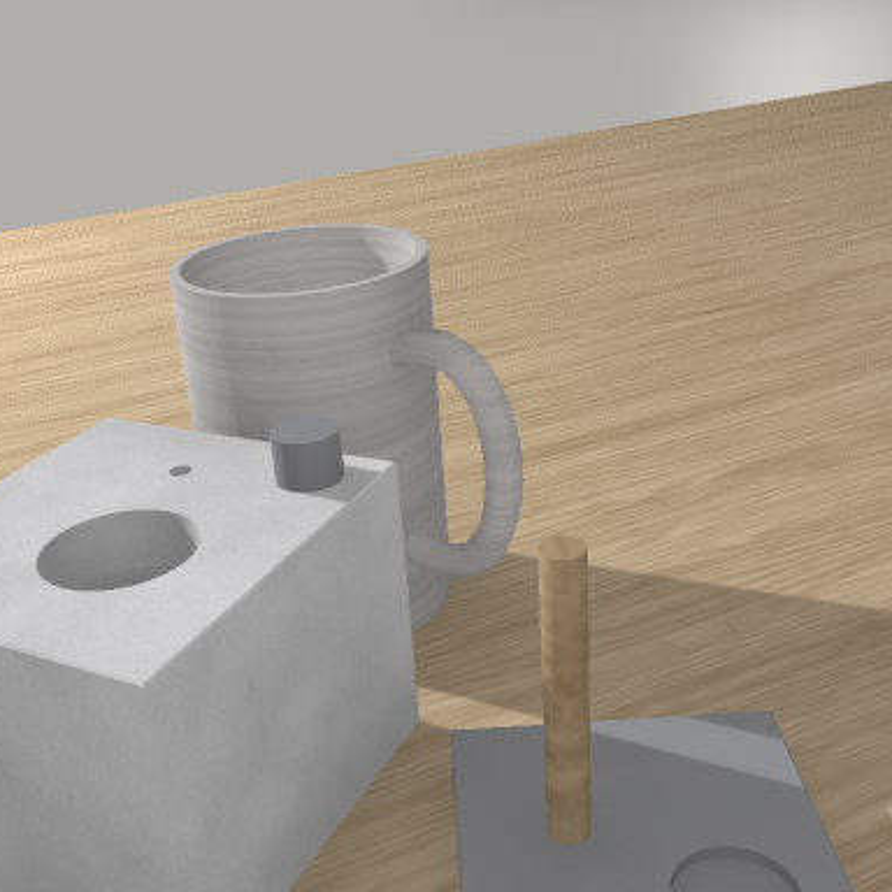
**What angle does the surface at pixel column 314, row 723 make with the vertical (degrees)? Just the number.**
0

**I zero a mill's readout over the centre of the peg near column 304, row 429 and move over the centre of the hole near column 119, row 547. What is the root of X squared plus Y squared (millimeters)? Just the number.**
48

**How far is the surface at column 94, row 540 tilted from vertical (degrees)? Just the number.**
0

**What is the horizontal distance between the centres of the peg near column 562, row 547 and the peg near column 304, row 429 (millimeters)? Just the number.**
73

